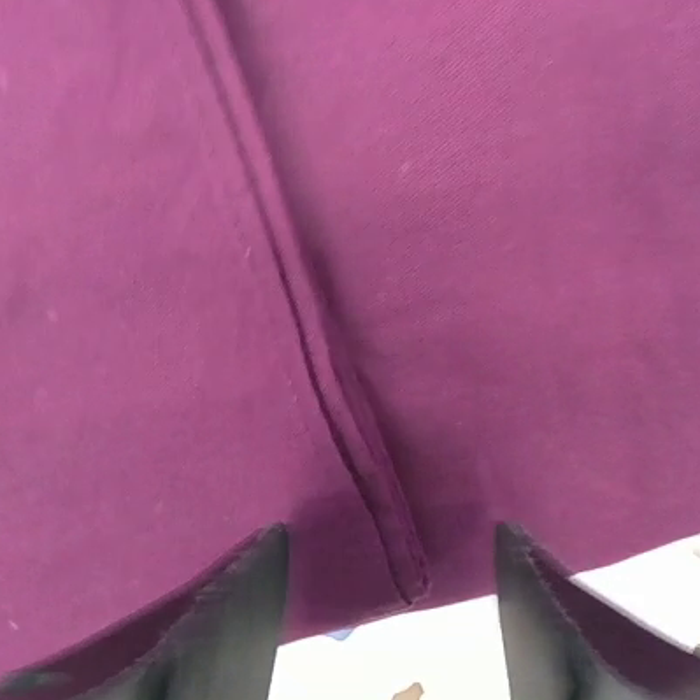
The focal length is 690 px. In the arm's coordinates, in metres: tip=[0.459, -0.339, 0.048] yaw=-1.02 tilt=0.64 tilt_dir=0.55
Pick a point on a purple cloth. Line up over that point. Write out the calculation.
Purple cloth: at (390, 272)
Spot straight below the gripper: (395, 509)
Offset right in the picture ≈ -0.001 m
Offset up in the picture ≈ 0.055 m
Picture right, in the arm's axes = (cos(yaw), sin(yaw)) = (cos(-1.02), sin(-1.02)) = (0.523, -0.852)
Picture up, in the arm's axes = (-sin(yaw), cos(yaw)) = (0.852, 0.523)
Move = offset right × picture right + offset up × picture up = -0.001 × (0.523, -0.852) + 0.055 × (0.852, 0.523) = (0.046, 0.030) m
Target = tip + move = (0.459, -0.339) + (0.046, 0.030) = (0.505, -0.309) m
Length of the move = √(0.046² + 0.030²) = 0.055 m
Lined up before the move (within 0.02 m)? 0.055 ≥ 0.02, so no
